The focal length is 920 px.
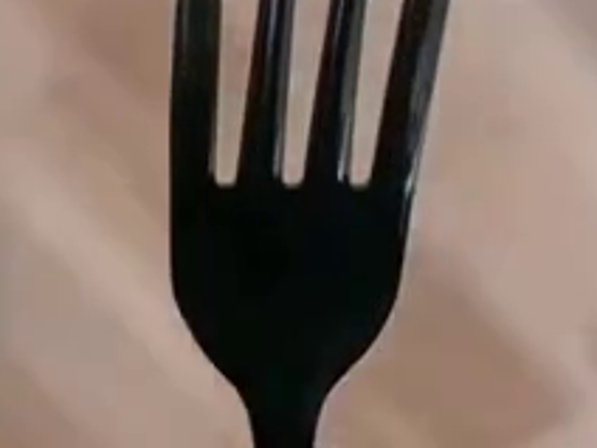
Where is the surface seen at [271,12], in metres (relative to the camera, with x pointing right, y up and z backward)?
(-0.003, 0.023, -0.102)

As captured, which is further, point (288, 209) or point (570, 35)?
point (570, 35)

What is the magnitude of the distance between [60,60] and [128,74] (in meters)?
0.018

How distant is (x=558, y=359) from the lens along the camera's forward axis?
26.0 centimetres

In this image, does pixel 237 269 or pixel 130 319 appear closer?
pixel 237 269

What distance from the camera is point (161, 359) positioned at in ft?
0.846

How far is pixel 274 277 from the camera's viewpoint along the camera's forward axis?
9.8 centimetres

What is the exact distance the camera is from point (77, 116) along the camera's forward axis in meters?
0.240

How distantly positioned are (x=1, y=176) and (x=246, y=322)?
165 mm

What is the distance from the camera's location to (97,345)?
0.842ft

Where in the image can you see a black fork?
[316,133]

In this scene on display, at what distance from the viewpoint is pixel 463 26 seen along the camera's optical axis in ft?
0.775

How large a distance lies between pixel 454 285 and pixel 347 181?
0.159m

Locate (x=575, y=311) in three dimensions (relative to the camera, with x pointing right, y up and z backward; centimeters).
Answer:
(7.4, -2.4, -25.6)

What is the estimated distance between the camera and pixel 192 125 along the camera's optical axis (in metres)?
0.098

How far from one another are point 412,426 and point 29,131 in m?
0.136

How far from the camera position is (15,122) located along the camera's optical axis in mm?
240
